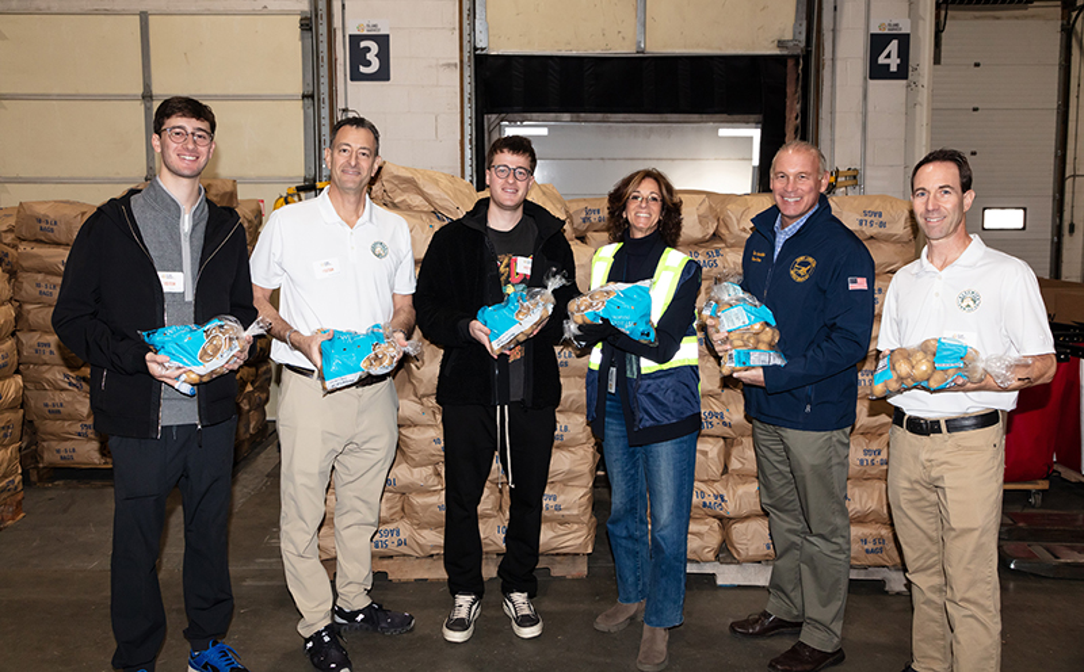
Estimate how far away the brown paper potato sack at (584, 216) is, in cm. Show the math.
Edge pixels: (566, 203), (607, 203)
Physical size: about 21.7 cm
Size in the image = 607 - 566 = 41 px
Focal length: about 690 px
Distance from the camera = focal length * physical size / size in the image = 690 * 21.7 / 41 = 365.2 cm
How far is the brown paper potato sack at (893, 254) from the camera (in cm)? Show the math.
Edge pixels: (863, 243), (915, 243)
Physical size: about 25.4 cm
Size in the image = 915 - 863 = 52 px
Distance from the camera = focal length * physical size / size in the image = 690 * 25.4 / 52 = 337.0 cm
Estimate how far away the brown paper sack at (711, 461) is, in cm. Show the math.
Edge pixels: (711, 436), (708, 481)
Physical size: about 21.9 cm
Size in the image = sqrt((711 - 708)^2 + (481 - 436)^2) = 45 px
Distance from the camera = focal length * physical size / size in the image = 690 * 21.9 / 45 = 335.8 cm
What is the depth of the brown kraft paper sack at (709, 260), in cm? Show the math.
Edge pixels: (681, 251), (743, 247)
Physical size: about 31.0 cm
Size in the image = sqrt((743 - 681)^2 + (251 - 247)^2) = 62 px
Distance from the camera = focal length * physical size / size in the image = 690 * 31.0 / 62 = 345.0 cm
